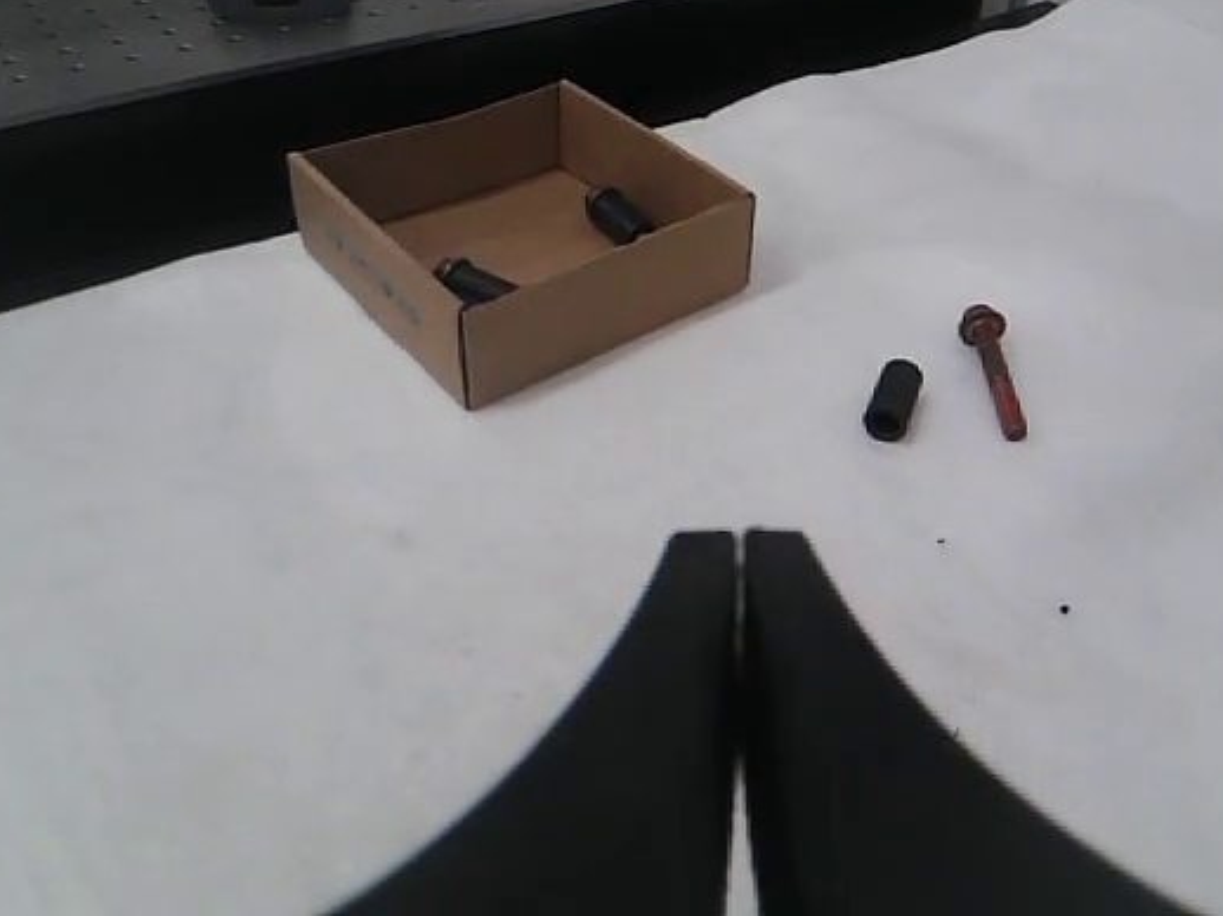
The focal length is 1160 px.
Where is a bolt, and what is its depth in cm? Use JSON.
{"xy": [980, 324], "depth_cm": 49.7}
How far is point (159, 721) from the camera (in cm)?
33.4
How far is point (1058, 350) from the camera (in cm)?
50.5
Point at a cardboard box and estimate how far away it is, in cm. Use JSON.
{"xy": [487, 185], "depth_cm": 58.9}
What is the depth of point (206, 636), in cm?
35.9
